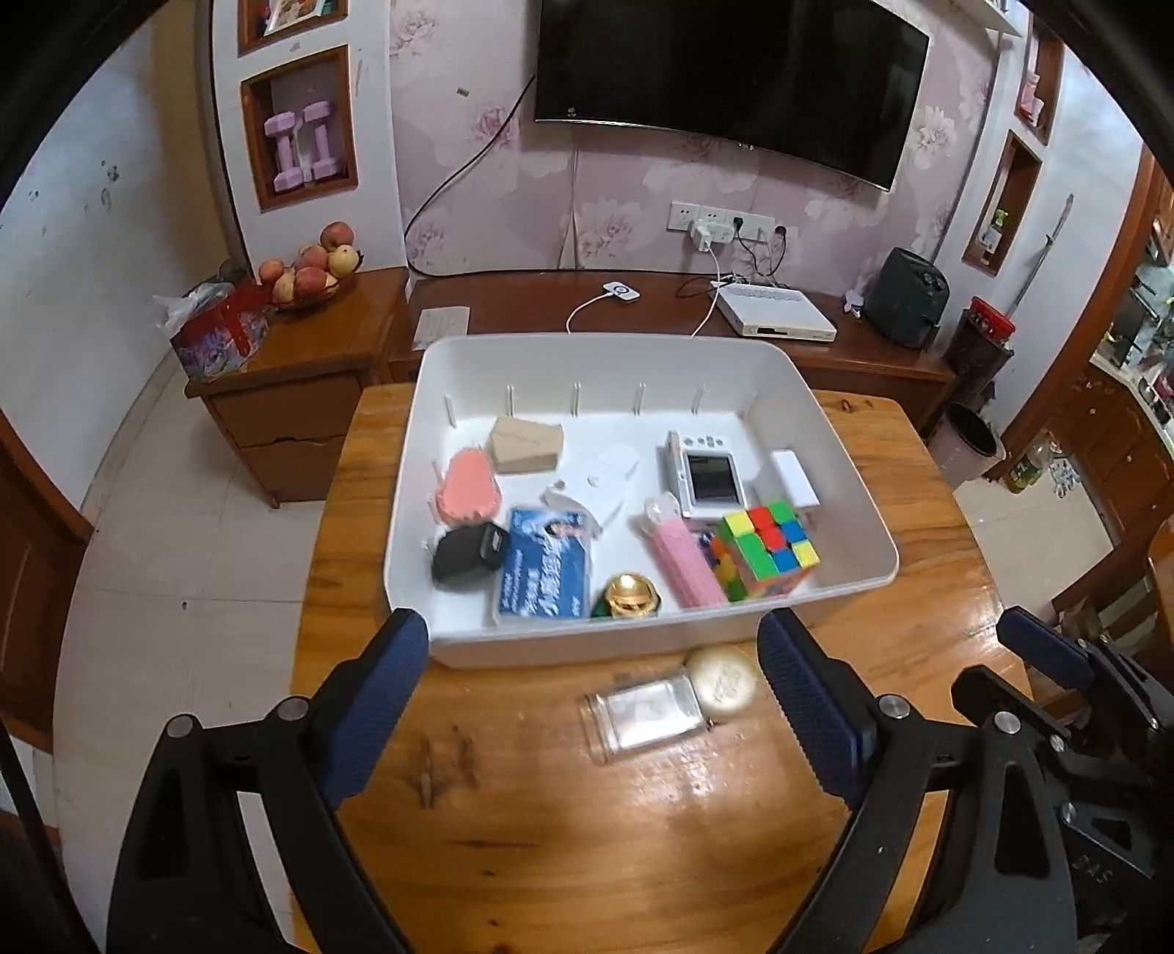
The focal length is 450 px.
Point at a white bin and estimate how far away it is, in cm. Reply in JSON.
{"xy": [613, 389], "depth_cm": 38.8}
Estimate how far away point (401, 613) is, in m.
0.10
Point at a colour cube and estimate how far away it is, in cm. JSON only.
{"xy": [760, 548], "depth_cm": 27.1}
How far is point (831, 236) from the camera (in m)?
1.11
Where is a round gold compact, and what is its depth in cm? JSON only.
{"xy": [629, 594], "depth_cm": 25.9}
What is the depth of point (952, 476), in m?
1.15
